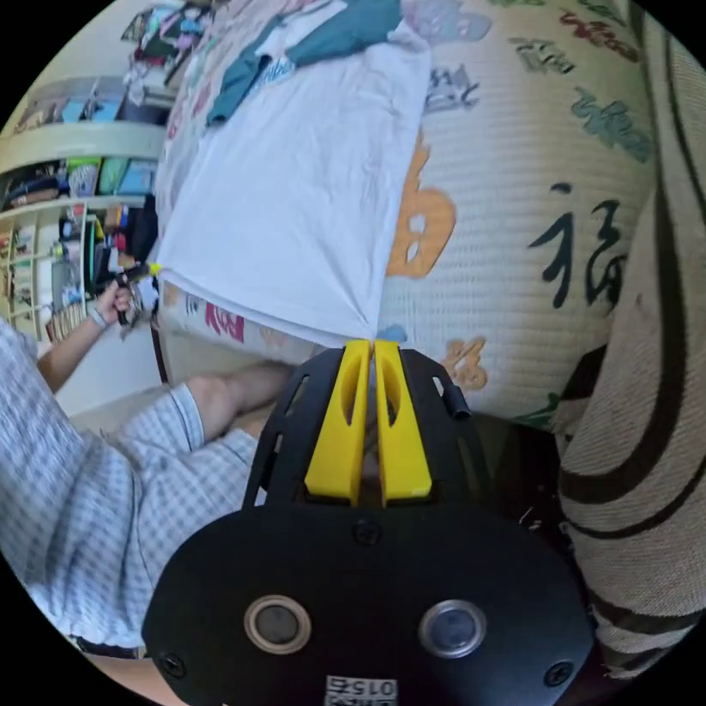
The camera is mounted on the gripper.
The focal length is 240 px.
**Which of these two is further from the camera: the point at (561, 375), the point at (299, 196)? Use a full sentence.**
Given the point at (561, 375) and the point at (299, 196), the farther one from the lens is the point at (299, 196).

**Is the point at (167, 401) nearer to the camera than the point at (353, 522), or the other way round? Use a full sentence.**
In this photo, of the point at (353, 522) and the point at (167, 401), the one closer to the camera is the point at (353, 522).

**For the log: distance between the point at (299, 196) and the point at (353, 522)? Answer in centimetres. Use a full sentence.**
The direct distance between the point at (299, 196) and the point at (353, 522) works out to 30.3 centimeters.

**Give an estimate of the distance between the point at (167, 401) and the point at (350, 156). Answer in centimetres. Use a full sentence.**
The straight-line distance between the point at (167, 401) and the point at (350, 156) is 56.6 centimeters.

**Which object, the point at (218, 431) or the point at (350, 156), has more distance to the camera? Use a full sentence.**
Of the point at (218, 431) and the point at (350, 156), the more distant from the viewpoint is the point at (218, 431).

